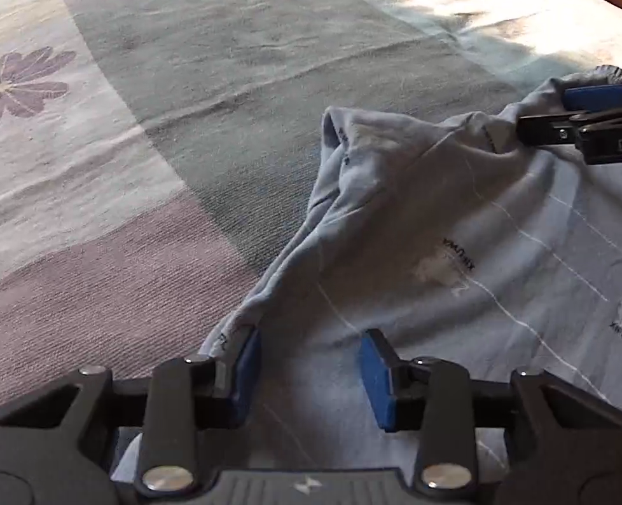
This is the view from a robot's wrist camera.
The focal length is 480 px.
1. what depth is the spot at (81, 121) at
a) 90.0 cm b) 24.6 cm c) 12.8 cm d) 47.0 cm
b)
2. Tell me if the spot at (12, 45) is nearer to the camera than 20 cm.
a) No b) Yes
a)
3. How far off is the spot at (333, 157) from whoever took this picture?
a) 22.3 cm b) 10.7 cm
a)
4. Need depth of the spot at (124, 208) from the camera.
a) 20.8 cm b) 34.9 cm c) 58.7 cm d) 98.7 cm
a)
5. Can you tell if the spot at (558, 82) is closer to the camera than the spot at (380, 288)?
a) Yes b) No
b)
